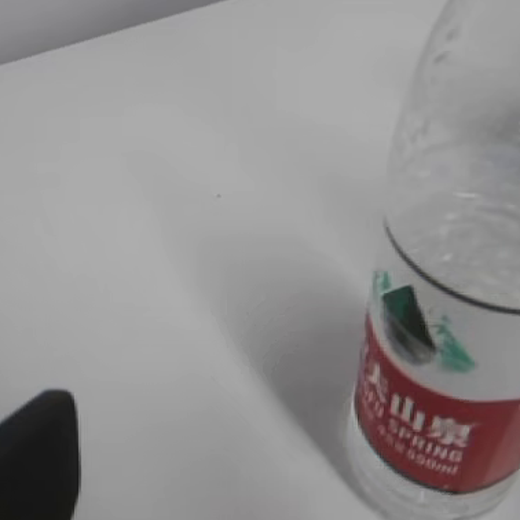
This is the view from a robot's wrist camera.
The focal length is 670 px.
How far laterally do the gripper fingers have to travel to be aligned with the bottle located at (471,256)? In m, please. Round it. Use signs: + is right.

+0.04

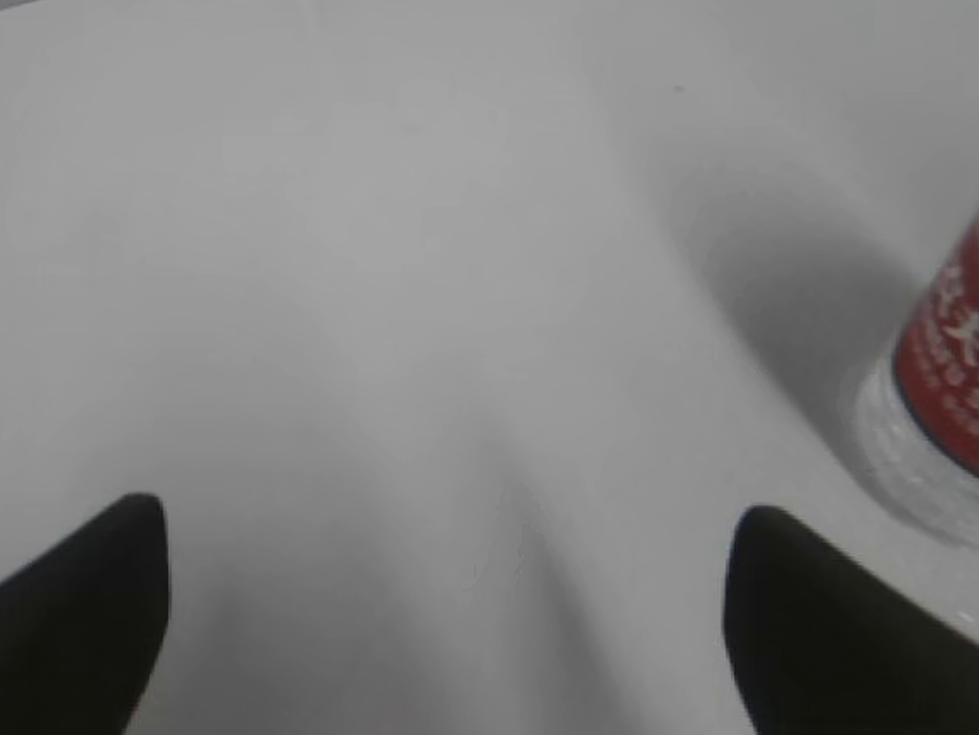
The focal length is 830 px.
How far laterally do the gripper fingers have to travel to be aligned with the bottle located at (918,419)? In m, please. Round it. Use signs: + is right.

+0.11

